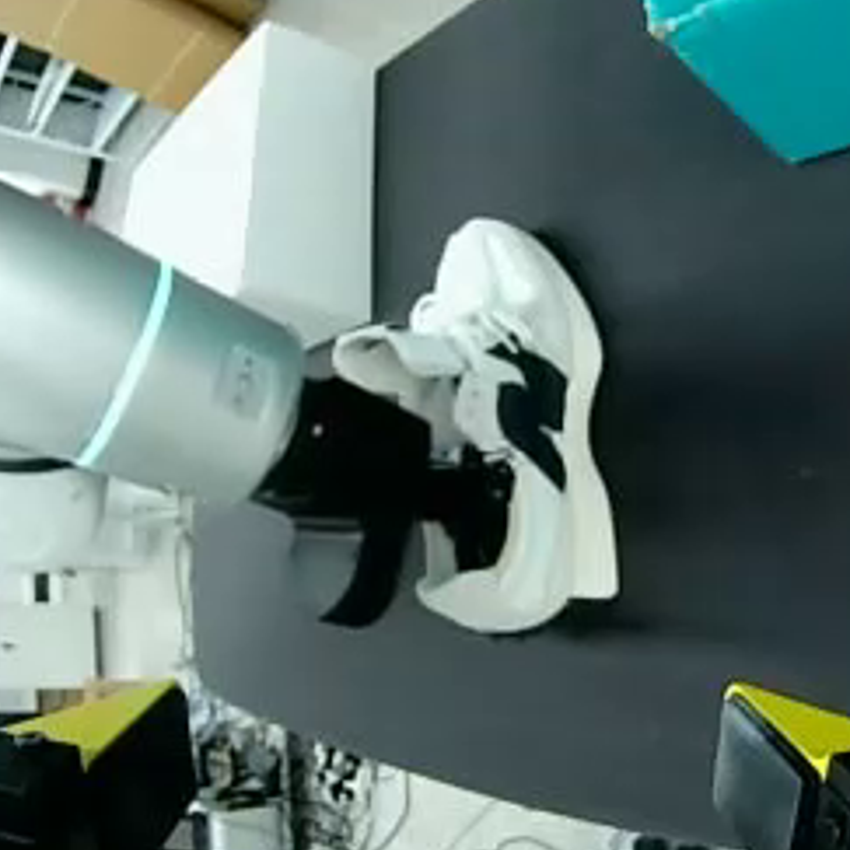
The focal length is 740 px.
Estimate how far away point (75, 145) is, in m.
4.599
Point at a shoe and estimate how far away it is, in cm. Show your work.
Pixel: (498, 355)
Endpoints: (438, 272), (561, 607)
Size in the image = √((561 - 438)² + (607 - 272)²) = 357 px
Real size ≈ 24.4 cm
Distance from the camera = focal length × real size / size in the image = 740 × 24.4 / 357 = 50.6 cm
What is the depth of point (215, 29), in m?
3.023
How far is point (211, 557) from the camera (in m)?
0.886
